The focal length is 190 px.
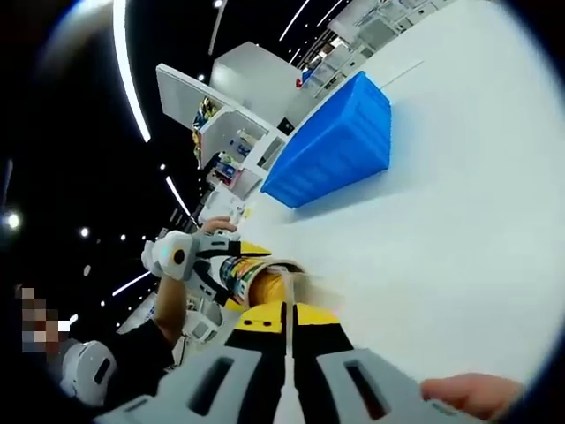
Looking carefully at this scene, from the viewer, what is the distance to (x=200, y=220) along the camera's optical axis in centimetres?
116.8

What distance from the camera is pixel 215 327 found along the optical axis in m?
1.224

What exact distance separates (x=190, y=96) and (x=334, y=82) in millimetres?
1911

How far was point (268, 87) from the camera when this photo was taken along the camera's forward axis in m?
2.473

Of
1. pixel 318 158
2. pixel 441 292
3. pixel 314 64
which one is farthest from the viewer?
pixel 314 64

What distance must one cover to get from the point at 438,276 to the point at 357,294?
0.066m

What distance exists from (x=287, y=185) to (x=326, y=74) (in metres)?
2.576

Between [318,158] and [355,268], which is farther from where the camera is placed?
[318,158]

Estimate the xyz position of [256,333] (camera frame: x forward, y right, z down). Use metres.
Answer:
(0.066, -0.015, 0.052)

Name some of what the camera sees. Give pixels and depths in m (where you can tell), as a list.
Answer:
- table (459, 230)
- box (340, 143): 0.172 m

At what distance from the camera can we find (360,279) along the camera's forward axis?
137 millimetres

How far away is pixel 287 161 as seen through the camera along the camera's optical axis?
0.368 meters

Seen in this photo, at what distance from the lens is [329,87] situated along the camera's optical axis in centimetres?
216.2

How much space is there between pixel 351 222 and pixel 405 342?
0.437 ft

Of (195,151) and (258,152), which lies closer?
(258,152)

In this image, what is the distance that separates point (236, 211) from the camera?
1214mm

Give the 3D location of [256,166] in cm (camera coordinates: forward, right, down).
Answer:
(114.5, -22.4, -29.4)

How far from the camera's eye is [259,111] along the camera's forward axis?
2.842 meters
